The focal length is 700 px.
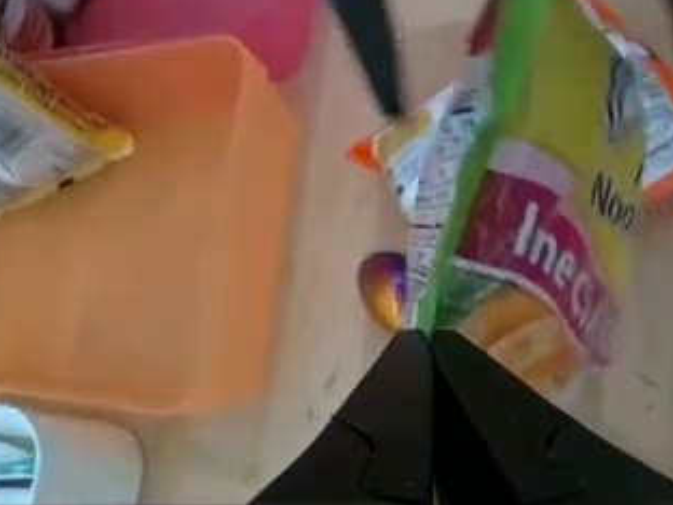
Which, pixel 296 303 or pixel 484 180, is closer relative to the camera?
pixel 484 180

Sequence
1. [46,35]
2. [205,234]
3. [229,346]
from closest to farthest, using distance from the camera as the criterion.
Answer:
[229,346] < [205,234] < [46,35]

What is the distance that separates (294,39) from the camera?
1.350 ft

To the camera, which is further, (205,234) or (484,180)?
(205,234)

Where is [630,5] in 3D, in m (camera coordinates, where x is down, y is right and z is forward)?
(-0.120, 0.143, 0.330)

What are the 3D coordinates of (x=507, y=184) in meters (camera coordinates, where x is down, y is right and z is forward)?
(-0.011, 0.028, 0.112)

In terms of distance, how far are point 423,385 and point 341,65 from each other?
33.4 cm

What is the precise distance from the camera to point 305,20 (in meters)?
0.41

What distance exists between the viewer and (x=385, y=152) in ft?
1.09

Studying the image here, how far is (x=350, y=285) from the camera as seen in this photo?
0.36m

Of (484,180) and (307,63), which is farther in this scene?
(307,63)

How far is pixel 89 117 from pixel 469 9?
234 mm

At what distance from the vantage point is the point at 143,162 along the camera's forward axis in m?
0.44

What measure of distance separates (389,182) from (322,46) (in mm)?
99

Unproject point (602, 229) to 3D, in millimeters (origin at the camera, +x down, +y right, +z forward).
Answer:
(-4, 51, 133)

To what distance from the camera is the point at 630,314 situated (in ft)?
0.98

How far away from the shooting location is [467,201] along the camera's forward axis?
0.11 m

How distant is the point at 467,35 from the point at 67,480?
0.30m

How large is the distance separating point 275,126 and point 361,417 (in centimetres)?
30.9

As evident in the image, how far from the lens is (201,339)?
30.8 centimetres

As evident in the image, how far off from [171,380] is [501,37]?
32.2 cm

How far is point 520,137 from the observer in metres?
0.11

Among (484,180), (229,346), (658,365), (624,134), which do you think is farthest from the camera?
(229,346)
